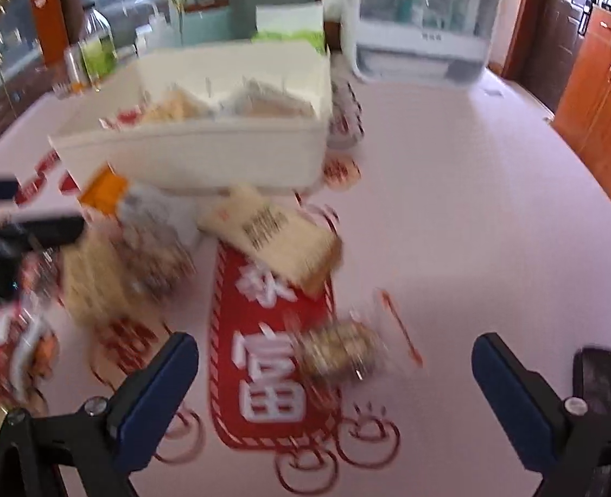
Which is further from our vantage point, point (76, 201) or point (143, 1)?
point (143, 1)

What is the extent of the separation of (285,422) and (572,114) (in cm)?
226.7

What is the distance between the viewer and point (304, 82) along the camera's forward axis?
17.76 inches

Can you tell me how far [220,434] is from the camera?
0.192 meters

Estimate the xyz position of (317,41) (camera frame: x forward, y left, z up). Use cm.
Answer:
(49.2, -1.4, 35.6)

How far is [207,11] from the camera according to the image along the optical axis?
458 millimetres

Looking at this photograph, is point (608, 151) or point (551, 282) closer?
point (551, 282)

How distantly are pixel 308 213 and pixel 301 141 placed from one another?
7.1 cm

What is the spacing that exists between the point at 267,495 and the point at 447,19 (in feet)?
2.019

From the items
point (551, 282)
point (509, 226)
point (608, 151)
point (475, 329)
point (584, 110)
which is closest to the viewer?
point (475, 329)

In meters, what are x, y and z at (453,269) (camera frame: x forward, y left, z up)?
(0.271, -0.129, -0.019)

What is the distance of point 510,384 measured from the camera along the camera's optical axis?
7.6 centimetres

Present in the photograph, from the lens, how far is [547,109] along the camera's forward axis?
2.101 meters

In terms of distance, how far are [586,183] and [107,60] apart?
90.0 cm

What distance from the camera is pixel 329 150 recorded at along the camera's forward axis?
0.377 metres

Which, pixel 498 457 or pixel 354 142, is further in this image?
pixel 354 142

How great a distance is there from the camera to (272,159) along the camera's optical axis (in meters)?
0.293

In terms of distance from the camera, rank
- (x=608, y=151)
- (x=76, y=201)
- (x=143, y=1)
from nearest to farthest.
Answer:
(x=76, y=201) → (x=143, y=1) → (x=608, y=151)

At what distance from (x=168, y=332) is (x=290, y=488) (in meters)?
0.145

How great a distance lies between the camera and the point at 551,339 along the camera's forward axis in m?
0.222

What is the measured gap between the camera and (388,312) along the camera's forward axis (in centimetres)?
24.9

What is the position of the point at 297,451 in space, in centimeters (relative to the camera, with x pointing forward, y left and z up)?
(18.6, 0.8, -13.1)

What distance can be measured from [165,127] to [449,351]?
0.975ft
